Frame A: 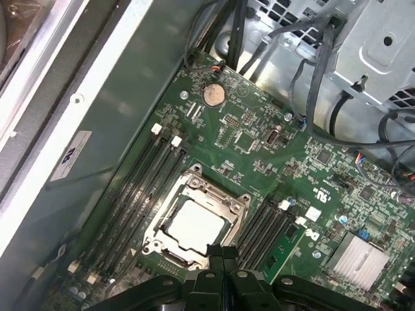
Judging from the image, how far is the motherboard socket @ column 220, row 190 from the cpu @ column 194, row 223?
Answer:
Approximately 4.0 cm.
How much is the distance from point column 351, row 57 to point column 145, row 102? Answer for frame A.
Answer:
Close to 15.2 cm.
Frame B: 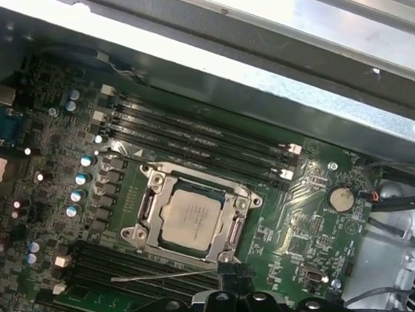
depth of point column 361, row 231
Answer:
Its depth is about 25.5 cm.
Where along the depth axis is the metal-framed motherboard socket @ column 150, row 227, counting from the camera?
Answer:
It's 24.4 cm away.
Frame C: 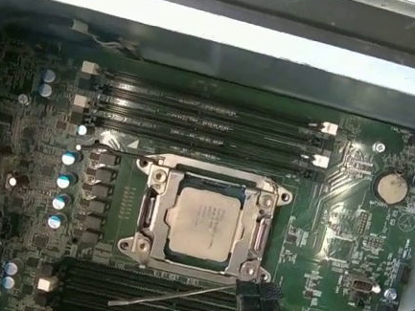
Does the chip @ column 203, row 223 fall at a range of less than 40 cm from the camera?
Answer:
Yes.
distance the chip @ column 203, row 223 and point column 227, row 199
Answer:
Roughly 2.2 cm in a straight line.
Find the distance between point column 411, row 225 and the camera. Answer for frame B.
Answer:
27.3 cm or so.
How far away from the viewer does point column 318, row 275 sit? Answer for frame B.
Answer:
Around 24.3 cm.
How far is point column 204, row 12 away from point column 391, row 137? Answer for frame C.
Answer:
Around 19.6 cm, point to point.
